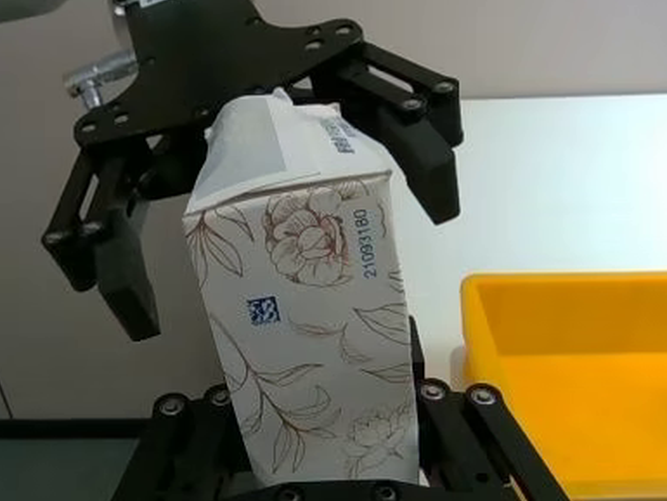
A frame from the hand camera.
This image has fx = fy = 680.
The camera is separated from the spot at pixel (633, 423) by 0.444 meters.
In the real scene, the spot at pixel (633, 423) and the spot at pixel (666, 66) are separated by 0.610 meters, point to point.
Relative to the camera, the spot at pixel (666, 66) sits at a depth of 0.890 meters.
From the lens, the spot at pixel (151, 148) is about 0.211 meters away.
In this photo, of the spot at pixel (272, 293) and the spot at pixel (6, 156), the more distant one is the spot at pixel (6, 156).
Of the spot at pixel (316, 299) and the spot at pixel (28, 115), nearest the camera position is the spot at pixel (316, 299).
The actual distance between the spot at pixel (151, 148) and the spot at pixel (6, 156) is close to 0.840 meters.
